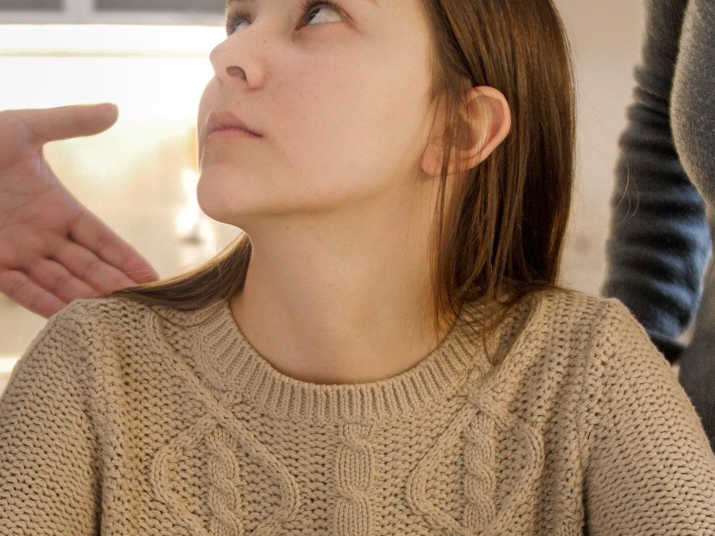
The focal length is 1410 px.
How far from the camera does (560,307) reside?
3.64ft

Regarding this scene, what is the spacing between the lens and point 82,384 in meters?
1.05

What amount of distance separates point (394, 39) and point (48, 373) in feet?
1.21

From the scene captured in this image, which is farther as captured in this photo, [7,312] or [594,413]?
[7,312]

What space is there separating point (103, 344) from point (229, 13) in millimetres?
304

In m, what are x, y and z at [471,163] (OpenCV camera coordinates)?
(0.09, -0.08, 1.15)

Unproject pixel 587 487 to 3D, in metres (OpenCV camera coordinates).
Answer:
(0.17, 0.16, 1.02)

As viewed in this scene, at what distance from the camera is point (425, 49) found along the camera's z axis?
3.67ft

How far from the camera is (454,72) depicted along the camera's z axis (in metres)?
1.13

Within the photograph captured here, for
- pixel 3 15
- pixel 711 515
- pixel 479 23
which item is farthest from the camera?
pixel 3 15

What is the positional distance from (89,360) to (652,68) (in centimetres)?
59

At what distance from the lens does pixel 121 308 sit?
1.11m

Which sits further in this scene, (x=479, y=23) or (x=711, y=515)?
(x=479, y=23)

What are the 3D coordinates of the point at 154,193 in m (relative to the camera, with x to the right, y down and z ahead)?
(-0.44, -0.16, 3.05)

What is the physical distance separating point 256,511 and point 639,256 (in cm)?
50

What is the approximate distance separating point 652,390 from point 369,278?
229 mm

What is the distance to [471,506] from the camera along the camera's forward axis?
102cm

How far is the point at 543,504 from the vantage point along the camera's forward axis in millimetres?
1033

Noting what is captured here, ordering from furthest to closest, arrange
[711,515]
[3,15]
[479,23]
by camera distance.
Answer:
[3,15] → [479,23] → [711,515]

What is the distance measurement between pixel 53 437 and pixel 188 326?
5.9 inches

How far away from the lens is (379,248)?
1.11m

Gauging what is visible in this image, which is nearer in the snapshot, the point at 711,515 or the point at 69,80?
the point at 711,515

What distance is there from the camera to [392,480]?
102cm
